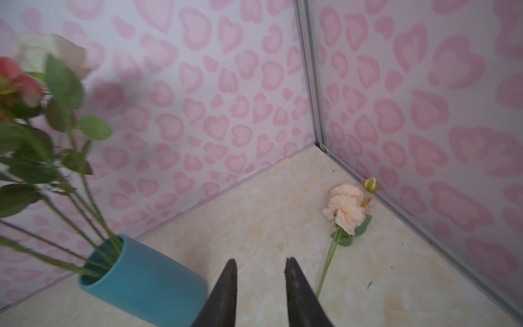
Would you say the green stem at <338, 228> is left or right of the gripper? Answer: right
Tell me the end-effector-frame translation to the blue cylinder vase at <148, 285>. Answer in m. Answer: left: 0.167 m, then down: 0.190 m, then forward: 0.109 m
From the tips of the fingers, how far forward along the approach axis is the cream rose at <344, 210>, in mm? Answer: 220 mm
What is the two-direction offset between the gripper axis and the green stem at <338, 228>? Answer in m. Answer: right: 0.163 m, then down: 0.188 m
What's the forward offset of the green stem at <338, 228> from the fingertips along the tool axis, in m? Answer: 0.212 m
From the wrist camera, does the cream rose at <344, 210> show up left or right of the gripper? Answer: right
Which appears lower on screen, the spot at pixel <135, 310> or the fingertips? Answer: the spot at pixel <135, 310>
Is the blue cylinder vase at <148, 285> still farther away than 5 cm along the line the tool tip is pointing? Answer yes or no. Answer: yes
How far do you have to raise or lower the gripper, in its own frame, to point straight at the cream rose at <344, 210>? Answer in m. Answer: down: 0.151 m
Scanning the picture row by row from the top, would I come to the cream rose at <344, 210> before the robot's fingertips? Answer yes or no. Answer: yes
